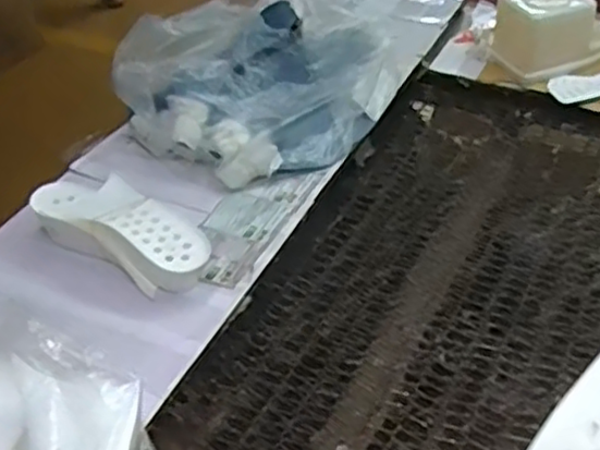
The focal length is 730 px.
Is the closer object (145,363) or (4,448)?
(4,448)

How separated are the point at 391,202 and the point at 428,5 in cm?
47.2

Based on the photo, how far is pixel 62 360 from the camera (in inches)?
20.32

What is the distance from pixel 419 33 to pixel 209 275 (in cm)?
58.0

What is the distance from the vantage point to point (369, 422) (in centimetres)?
69.0

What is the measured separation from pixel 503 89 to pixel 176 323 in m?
0.633

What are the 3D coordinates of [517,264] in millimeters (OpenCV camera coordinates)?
(251, 45, 827)

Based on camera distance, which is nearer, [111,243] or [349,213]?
[111,243]

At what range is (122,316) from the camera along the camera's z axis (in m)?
0.734

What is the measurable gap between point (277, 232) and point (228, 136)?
13.1cm

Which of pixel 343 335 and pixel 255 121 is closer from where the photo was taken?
pixel 343 335

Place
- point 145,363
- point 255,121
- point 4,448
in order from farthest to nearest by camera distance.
point 255,121 → point 145,363 → point 4,448

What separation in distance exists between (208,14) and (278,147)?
0.287 metres

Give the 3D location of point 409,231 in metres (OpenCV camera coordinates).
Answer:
(0.136, 0.008, 0.892)

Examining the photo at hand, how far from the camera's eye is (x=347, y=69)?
970 millimetres

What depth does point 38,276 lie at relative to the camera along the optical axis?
0.769 m

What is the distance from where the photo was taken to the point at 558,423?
12.14 inches

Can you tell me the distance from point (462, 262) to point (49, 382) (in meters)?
0.511

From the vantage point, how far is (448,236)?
880mm

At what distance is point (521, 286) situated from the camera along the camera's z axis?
2.631 feet

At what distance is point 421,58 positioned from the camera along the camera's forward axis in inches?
43.90

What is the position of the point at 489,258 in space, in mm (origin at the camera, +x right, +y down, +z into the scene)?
(222, 39, 841)

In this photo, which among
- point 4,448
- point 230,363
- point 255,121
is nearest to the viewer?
point 4,448
